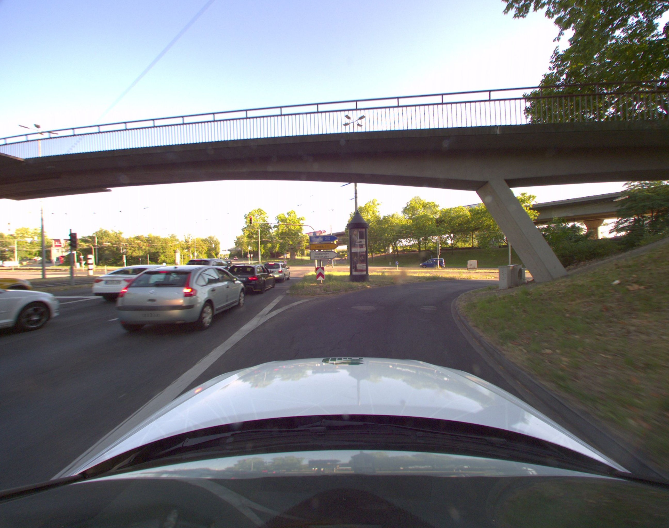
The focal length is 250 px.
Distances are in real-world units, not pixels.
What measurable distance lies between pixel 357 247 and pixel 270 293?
8.28 metres

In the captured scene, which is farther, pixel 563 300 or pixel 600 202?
pixel 600 202

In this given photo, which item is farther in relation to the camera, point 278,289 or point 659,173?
point 278,289

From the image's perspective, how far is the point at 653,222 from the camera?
145ft

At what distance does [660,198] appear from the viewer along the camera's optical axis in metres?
42.5

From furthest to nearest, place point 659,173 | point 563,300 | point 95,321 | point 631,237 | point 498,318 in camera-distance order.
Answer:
point 631,237 > point 659,173 > point 95,321 > point 563,300 > point 498,318

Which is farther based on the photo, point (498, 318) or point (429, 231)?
point (429, 231)

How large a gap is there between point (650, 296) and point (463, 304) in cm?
417

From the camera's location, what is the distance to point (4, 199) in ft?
59.5

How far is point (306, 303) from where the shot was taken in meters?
9.58

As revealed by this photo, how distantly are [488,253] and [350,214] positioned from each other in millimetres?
37118

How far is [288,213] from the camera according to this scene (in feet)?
256

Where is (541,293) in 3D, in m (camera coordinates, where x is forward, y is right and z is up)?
(7.30, 5.92, -0.88)

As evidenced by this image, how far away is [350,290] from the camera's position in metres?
13.9

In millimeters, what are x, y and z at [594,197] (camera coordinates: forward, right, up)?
(54991, 56110, 14061)

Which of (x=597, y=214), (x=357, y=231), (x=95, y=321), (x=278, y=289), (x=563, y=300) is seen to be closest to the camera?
(x=563, y=300)

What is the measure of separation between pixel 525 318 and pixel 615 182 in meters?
8.88

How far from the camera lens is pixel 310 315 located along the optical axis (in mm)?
7508

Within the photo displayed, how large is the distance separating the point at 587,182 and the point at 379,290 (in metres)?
10.1

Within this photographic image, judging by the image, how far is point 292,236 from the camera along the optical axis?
2964 inches

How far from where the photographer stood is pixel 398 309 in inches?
335

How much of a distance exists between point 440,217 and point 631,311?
236ft

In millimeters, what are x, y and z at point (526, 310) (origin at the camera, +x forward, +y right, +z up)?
(6186, 4639, -1171)
